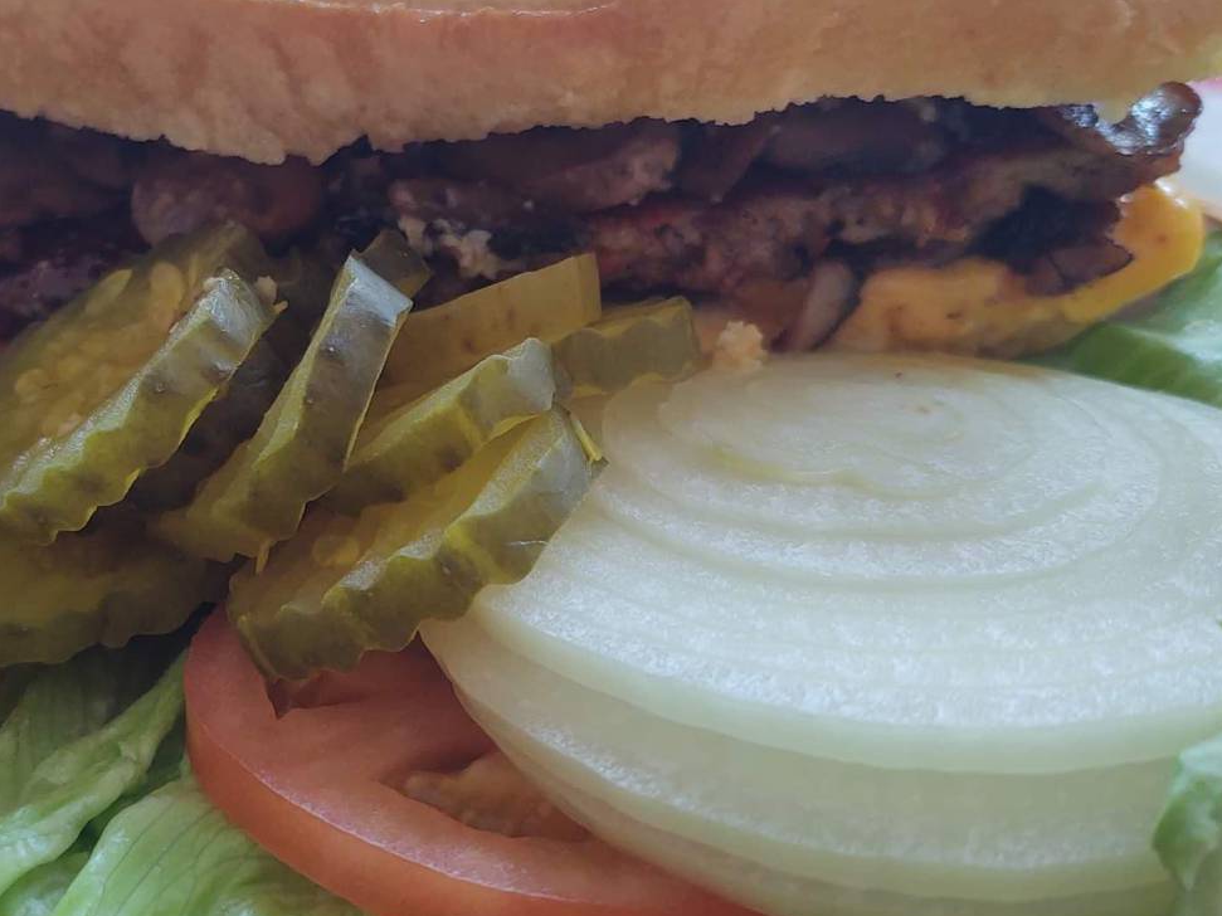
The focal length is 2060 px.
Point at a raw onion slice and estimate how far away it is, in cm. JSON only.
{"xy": [823, 797], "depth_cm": 18.3}
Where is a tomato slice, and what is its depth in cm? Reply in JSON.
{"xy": [427, 846], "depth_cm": 19.3}
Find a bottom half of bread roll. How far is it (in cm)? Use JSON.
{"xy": [658, 215], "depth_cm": 24.4}
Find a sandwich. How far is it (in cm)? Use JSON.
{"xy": [429, 49], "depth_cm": 23.0}
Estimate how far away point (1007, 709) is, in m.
0.181
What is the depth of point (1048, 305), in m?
0.247
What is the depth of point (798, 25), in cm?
22.6
